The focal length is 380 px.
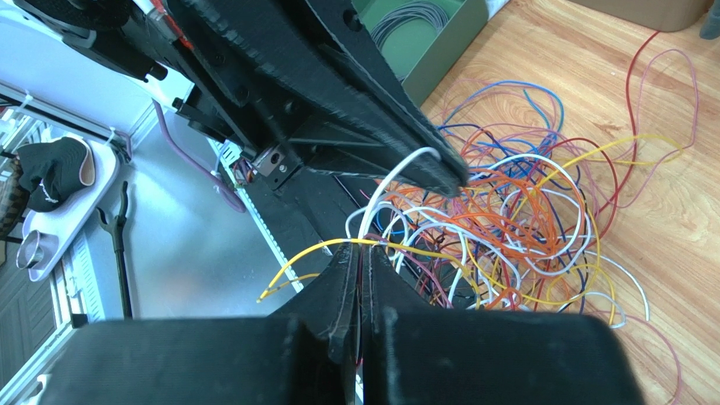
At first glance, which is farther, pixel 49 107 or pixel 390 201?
pixel 49 107

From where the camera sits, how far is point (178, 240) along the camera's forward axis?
24.19 inches

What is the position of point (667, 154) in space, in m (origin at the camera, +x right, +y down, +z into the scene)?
(0.277, -0.043, 0.338)

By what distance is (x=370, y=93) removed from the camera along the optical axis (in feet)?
0.50

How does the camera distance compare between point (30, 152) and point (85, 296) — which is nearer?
point (85, 296)

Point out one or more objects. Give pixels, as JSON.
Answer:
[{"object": "yellow cable", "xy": [298, 256]}]

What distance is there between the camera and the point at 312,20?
0.14 meters

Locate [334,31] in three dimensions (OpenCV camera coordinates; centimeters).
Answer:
(-1.0, -6.5, 14.2)

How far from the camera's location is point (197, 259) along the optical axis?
0.58 m

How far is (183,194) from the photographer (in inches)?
25.26

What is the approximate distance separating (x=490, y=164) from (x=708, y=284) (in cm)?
20.5

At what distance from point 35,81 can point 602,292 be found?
2.824 feet

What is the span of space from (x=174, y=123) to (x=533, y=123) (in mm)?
628

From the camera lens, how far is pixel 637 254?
12.93 inches

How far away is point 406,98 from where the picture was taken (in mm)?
155

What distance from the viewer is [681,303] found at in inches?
12.04

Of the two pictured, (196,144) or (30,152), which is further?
(30,152)

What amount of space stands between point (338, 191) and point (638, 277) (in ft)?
1.07
